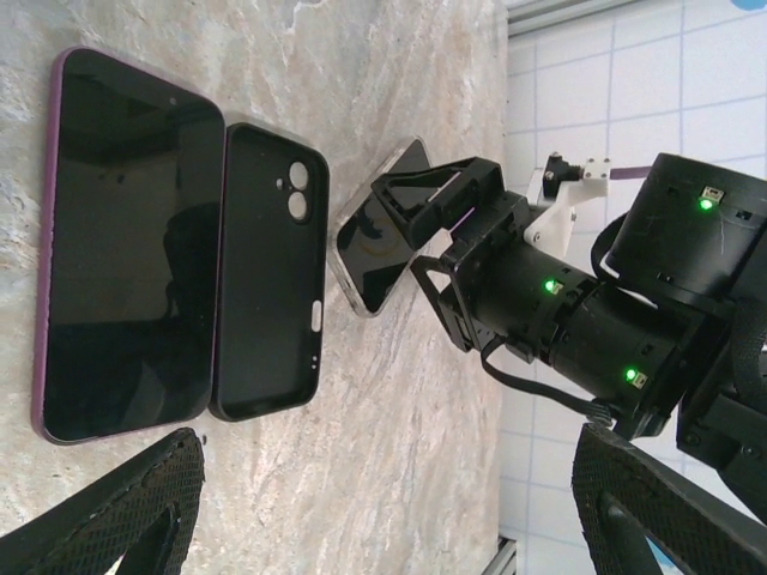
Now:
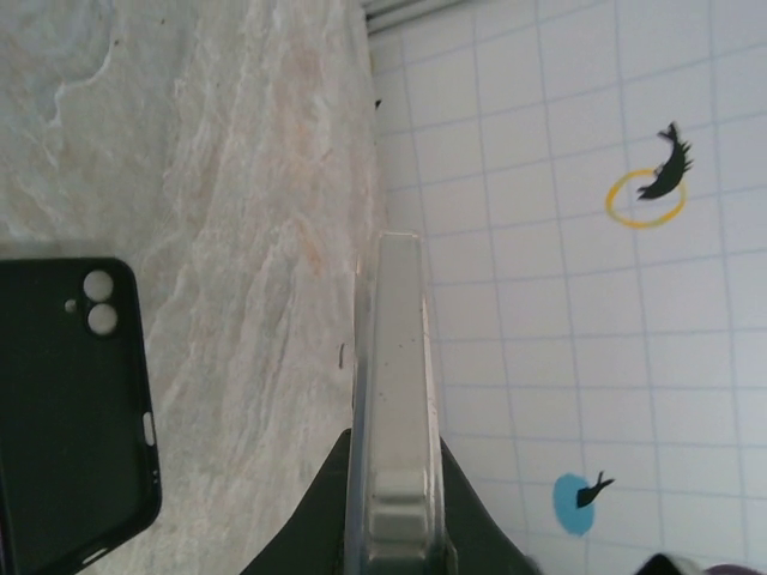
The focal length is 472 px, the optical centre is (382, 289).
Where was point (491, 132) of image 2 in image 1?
[619, 137]
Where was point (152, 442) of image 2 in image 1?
[318, 328]
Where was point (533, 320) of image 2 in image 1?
hidden
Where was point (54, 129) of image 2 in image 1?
[289, 36]
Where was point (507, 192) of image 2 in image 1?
[629, 196]
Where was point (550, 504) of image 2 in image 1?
hidden
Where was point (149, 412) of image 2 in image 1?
[318, 299]
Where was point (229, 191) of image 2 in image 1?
[395, 133]
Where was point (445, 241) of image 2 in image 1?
hidden
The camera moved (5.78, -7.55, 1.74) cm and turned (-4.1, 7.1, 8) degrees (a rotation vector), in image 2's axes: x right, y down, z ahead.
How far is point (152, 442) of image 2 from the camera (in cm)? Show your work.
In image 1: (318, 328)
Lens distortion: small
With the camera's turn undone = (318, 328) rotated by (4.1, -7.1, -8) degrees = (262, 308)
Parallax in y = 308 − 442 = -134 px
Pixels from centre = 308 − 289 = 19 px
Depth = (focal length × move down − pixels from centre × move ahead) ÷ parallax = (472 × (-7.55) − 19 × 1.74) ÷ (-134) = (-3563.6 − 33.06) ÷ (-134) = -3596.66 ÷ (-134) = 26.8 cm
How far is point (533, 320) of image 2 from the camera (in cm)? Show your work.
In image 1: hidden, so can't triangulate
Depth by eye ≈ 60.3 cm
